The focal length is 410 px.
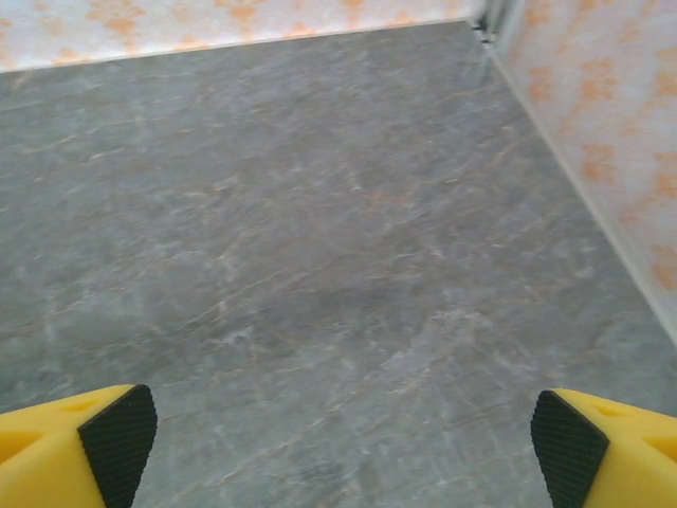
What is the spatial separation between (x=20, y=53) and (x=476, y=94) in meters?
0.532

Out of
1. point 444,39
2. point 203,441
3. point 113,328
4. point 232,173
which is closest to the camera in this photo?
point 203,441

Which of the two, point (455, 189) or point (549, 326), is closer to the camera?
point (549, 326)

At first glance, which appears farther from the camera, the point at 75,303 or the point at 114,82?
the point at 114,82

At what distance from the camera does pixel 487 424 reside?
1.006ft

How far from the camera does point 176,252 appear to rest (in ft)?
1.200

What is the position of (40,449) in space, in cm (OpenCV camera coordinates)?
(-4.7, 3.1, 6.4)

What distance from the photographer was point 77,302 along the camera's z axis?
33.9 centimetres

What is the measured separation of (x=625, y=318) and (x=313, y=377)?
0.272 metres

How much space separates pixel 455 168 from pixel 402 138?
2.61 inches

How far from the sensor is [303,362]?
32.4cm

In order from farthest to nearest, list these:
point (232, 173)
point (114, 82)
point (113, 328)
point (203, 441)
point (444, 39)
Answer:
point (444, 39) → point (114, 82) → point (232, 173) → point (113, 328) → point (203, 441)

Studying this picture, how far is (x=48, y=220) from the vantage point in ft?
1.233

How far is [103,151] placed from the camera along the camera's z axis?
0.418 m

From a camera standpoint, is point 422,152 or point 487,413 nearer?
point 487,413

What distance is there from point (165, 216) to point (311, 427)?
230mm

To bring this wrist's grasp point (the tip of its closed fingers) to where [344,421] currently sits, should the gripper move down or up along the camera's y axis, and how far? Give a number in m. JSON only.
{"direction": "down", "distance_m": 0.091}

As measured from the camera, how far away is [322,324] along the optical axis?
0.340 meters

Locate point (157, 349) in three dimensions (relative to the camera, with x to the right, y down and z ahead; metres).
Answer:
(-0.146, 0.078, 0.323)

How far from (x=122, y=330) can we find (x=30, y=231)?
139 mm

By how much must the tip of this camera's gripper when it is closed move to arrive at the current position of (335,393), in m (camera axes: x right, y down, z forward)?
(-0.006, 0.073, 0.220)

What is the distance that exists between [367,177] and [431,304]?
145 mm

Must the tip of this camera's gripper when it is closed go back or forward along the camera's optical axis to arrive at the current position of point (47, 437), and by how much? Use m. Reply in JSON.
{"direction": "back", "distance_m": 0.025}

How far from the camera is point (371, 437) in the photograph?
0.299 meters

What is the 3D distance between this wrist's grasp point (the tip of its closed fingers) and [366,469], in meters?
0.229

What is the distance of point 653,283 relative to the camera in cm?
39.8

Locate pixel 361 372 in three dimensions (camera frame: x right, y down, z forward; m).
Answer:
(0.014, 0.095, 0.322)
